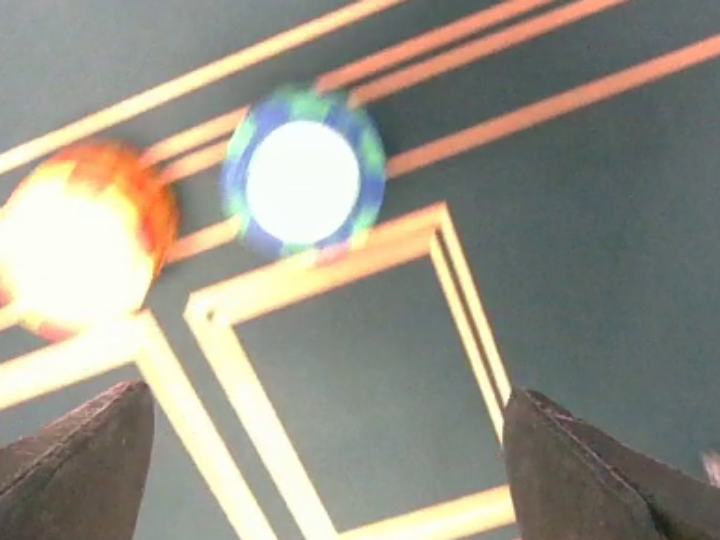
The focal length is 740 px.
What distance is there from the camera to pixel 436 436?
224 mm

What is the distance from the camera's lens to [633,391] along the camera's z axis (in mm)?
218

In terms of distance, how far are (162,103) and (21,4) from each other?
0.130 ft

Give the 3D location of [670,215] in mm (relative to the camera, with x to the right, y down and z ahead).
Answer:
(83, -14, 197)

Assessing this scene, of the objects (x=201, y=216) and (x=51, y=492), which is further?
(x=201, y=216)

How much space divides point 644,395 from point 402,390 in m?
0.072

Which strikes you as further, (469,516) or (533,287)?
(469,516)

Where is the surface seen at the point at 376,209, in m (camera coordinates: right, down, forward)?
(0.004, -0.015, 0.183)

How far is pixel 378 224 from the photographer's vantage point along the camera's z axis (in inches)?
7.75

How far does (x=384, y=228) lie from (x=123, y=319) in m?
0.079

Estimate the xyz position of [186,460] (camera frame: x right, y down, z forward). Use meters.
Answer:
(-0.055, 0.060, 0.227)

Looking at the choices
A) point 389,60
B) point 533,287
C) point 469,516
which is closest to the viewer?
point 389,60

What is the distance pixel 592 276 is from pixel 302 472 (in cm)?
10.6

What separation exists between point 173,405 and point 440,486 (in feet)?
0.288

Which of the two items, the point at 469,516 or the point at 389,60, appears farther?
the point at 469,516

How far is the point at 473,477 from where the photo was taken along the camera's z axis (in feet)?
0.755

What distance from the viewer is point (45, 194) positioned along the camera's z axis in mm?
171

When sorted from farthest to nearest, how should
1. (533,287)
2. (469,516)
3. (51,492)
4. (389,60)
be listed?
(469,516), (533,287), (389,60), (51,492)

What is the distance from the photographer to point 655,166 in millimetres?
192

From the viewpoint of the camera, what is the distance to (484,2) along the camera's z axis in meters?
0.176

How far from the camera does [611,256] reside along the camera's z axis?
0.201 metres

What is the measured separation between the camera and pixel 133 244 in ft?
0.573
